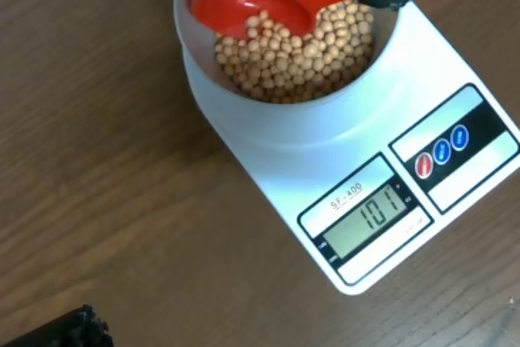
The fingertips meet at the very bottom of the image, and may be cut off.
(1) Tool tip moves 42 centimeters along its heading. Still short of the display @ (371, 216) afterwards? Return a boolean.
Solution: false
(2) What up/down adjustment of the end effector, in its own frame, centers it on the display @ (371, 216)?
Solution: 7.4 centimeters down
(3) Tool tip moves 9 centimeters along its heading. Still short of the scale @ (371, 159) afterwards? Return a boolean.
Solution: true
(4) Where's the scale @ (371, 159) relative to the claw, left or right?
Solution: right
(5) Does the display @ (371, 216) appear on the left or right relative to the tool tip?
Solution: right
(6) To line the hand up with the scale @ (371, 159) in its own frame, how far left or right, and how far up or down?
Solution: 2.7 centimeters right, 4.3 centimeters down
